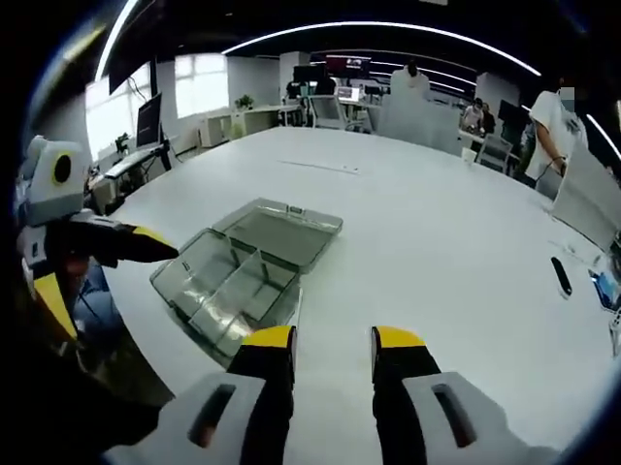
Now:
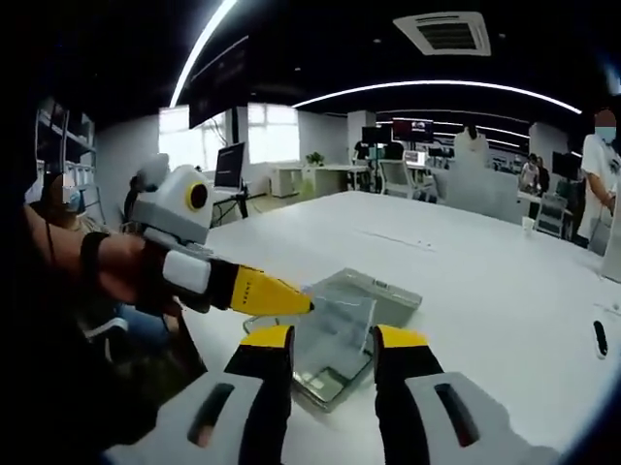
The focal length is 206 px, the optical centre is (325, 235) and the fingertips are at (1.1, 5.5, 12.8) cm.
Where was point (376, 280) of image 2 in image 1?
[290, 206]
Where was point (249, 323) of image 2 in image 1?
[156, 277]
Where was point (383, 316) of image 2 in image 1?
[298, 244]
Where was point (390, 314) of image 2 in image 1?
[306, 241]
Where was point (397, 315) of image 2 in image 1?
[314, 242]
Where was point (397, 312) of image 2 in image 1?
[314, 238]
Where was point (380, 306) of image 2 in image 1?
[294, 234]
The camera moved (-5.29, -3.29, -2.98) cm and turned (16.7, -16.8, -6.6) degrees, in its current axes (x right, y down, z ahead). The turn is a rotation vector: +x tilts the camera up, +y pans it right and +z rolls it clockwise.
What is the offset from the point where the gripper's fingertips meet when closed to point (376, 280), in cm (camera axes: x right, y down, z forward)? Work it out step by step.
Match in image 1: (290, 206)
Lens distortion: too large to triangulate
Depth ≈ 36.4 cm
Right of the camera ≈ 9.4 cm
Down from the camera ≈ 8.2 cm
From the fingertips = (right, down, depth) − fingertips = (9.4, 8.2, 36.4) − (1.1, 5.5, 12.8) = (8.3, 2.7, 23.6) cm
Between the fingers? no
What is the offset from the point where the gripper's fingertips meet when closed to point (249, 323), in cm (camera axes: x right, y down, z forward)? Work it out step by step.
Match in image 1: (156, 277)
Lens distortion: too large to triangulate
Depth ≈ 25.2 cm
Right of the camera ≈ -10.5 cm
Down from the camera ≈ 12.1 cm
From the fingertips = (right, down, depth) − fingertips = (-10.5, 12.1, 25.2) − (1.1, 5.5, 12.8) = (-11.6, 6.6, 12.4) cm
Between the fingers? no
